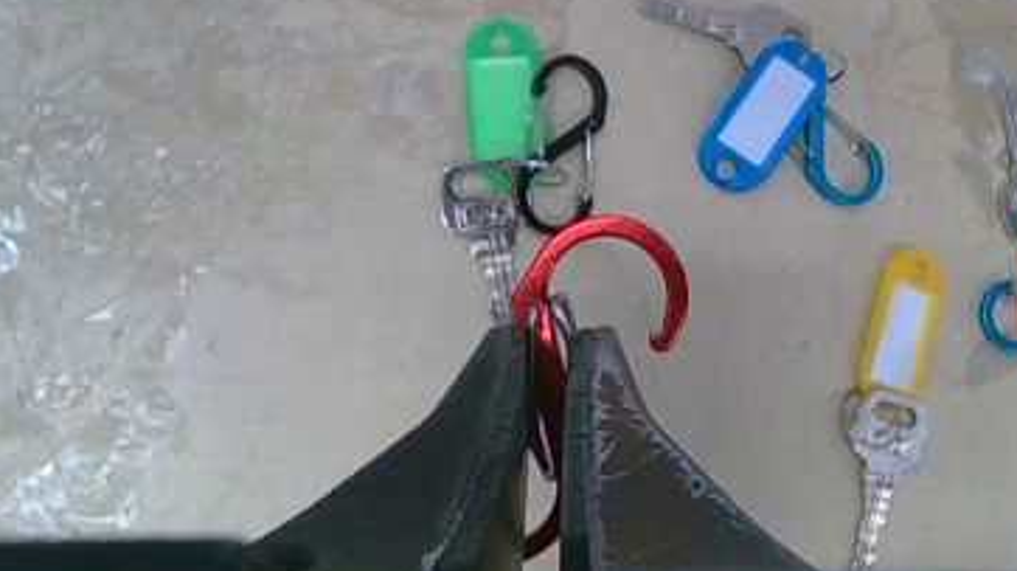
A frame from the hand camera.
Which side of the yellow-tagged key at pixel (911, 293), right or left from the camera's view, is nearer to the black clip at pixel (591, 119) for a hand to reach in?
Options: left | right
left
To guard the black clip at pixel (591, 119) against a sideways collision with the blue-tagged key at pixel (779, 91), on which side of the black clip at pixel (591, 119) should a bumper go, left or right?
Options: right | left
right
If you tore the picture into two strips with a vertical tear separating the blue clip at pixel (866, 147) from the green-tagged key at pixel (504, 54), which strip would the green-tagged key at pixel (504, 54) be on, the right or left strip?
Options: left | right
left
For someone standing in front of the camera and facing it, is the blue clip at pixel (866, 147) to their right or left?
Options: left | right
left
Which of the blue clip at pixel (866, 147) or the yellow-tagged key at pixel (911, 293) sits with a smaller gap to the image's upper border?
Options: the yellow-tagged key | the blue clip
the blue clip
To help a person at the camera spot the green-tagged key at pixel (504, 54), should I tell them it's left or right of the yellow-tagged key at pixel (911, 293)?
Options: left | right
left
